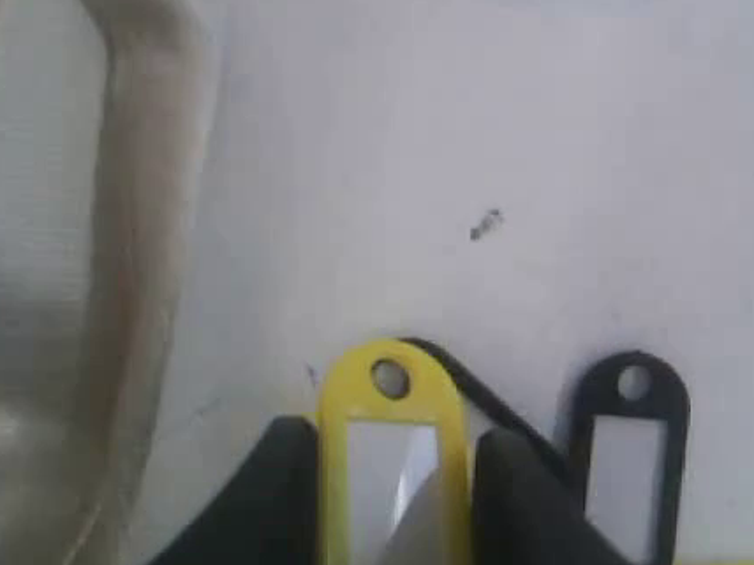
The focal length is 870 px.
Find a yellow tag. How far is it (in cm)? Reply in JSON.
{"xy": [393, 544], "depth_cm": 10.3}
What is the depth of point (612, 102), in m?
0.16
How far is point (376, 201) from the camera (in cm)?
15.8
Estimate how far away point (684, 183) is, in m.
0.17
